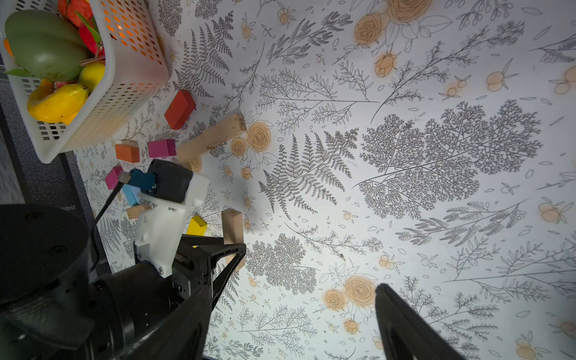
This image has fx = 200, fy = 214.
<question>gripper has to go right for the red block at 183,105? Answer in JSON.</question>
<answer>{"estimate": false}</answer>
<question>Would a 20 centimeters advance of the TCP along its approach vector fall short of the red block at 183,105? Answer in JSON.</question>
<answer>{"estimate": true}</answer>
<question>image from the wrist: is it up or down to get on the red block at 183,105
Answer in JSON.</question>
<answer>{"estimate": "up"}</answer>
